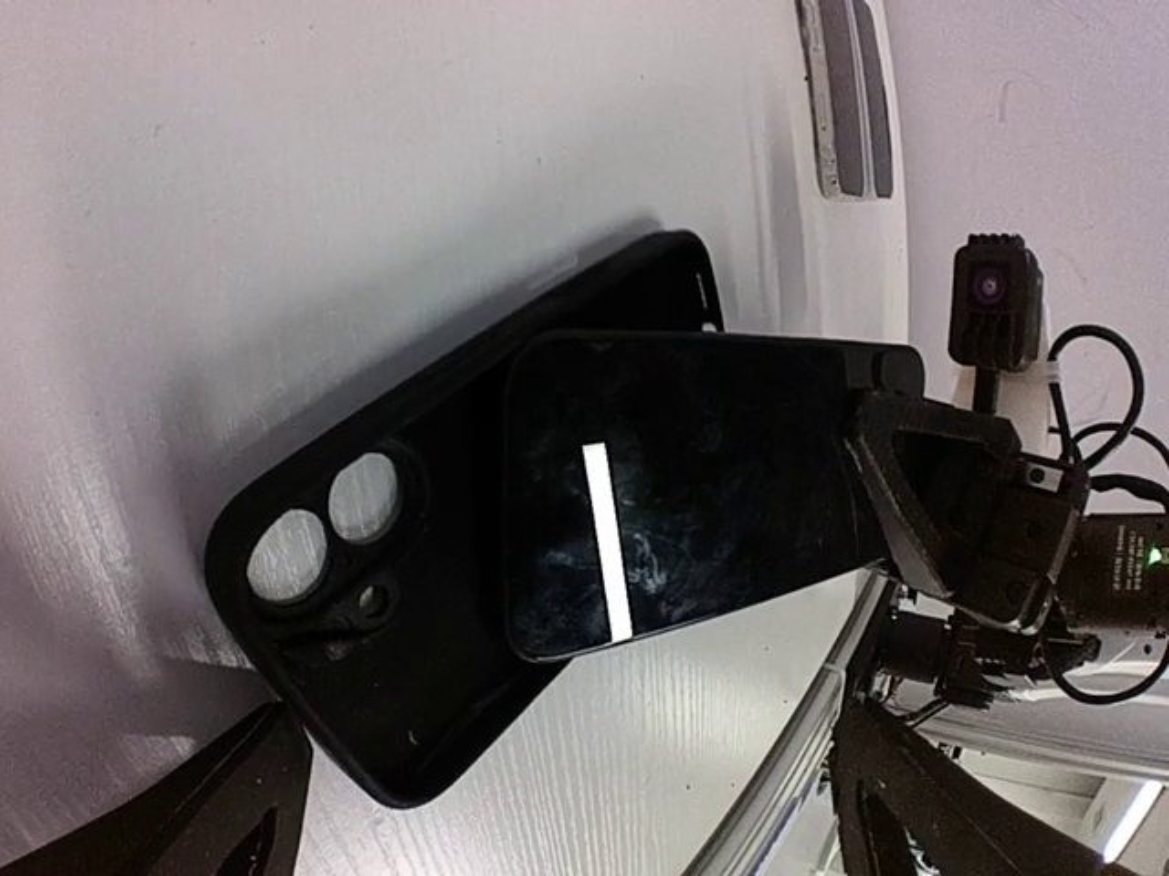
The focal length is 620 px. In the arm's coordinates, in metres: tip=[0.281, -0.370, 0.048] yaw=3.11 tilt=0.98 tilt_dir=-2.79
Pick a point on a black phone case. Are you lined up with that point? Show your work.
Black phone case: pixel (404, 688)
Going straight down, the gripper lands at: (424, 683)
Gap right in the image ≈ -0.004 m
Gap up in the image ≈ 0.001 m
Image right, in the arm's axes = (cos(yaw), sin(yaw)) = (cos(3.11), sin(3.11)) = (-1.000, 0.032)
Image up, in the arm's axes = (-sin(yaw), cos(yaw)) = (-0.032, -1.000)
Move = gap right × image right + gap up × image up = -0.004 × (-1.000, 0.032) + 0.001 × (-0.032, -1.000) = (0.004, -0.001) m
New position = tip + move = (0.281, -0.370) + (0.004, -0.001) = (0.285, -0.371) m
Length of the move = √(0.004² + (-0.001)²) = 0.004 m
Lined up (within 0.02 m)? 0.004 < 0.02, so yes
